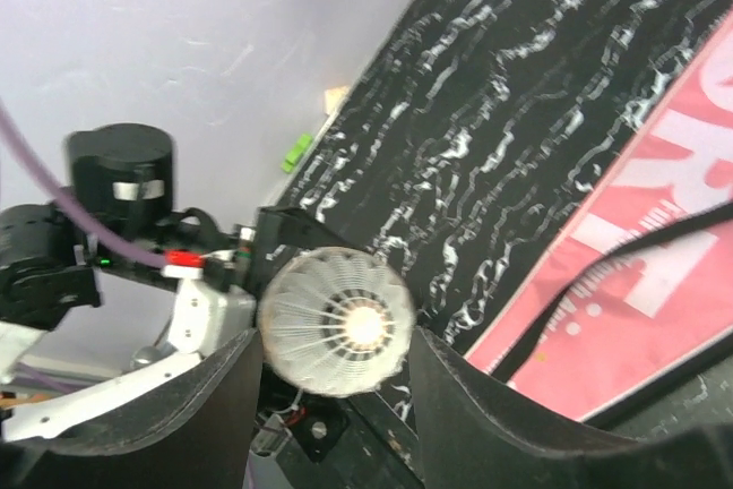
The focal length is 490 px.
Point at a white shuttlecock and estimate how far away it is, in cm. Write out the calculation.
Pixel: (337, 311)
Edges: (316, 393), (353, 250)
Span in pixels = sqrt((353 - 316)**2 + (393 - 250)**2) = 148 px
True span ~ 6.4 cm
Depth = focal length * true span / span in pixels = 490 * 6.4 / 148 = 21.2 cm
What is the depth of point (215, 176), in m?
0.771
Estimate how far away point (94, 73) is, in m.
0.603
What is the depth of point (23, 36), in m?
0.545
